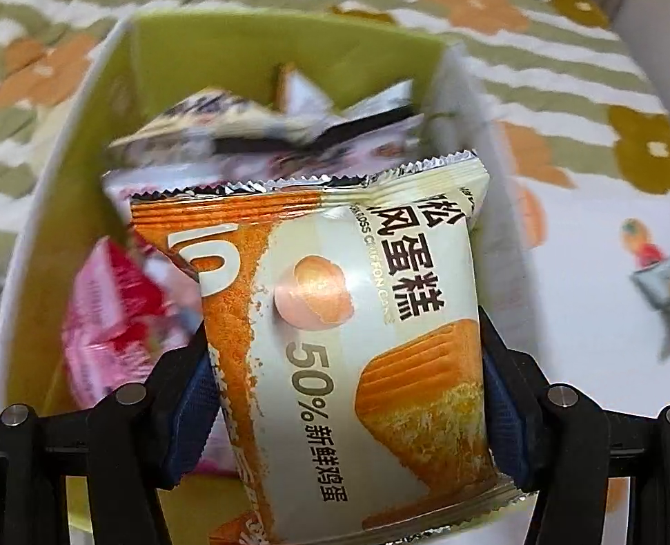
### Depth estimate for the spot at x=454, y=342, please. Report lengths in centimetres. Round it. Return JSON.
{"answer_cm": 9}

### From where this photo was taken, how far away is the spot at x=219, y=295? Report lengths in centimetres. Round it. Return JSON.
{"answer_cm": 9}

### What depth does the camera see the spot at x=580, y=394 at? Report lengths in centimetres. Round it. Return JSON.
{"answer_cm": 7}

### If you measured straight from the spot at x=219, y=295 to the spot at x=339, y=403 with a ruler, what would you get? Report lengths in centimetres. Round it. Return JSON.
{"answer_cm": 3}

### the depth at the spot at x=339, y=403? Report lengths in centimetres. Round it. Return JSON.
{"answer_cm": 9}

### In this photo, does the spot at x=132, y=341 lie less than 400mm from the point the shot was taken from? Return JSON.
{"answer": true}

